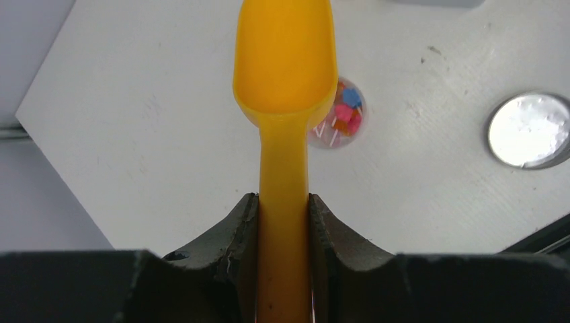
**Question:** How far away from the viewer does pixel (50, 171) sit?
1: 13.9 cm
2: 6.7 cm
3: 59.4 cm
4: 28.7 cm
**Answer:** 3: 59.4 cm

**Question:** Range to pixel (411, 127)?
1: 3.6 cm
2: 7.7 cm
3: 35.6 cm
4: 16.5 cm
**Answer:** 3: 35.6 cm

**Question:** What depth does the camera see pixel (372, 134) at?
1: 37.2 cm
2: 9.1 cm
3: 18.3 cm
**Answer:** 1: 37.2 cm

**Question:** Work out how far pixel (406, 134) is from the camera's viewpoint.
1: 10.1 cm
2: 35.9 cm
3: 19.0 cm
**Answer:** 2: 35.9 cm

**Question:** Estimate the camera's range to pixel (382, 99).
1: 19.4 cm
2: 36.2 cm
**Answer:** 2: 36.2 cm

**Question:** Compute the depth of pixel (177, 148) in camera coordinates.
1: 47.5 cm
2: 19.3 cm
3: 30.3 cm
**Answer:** 1: 47.5 cm

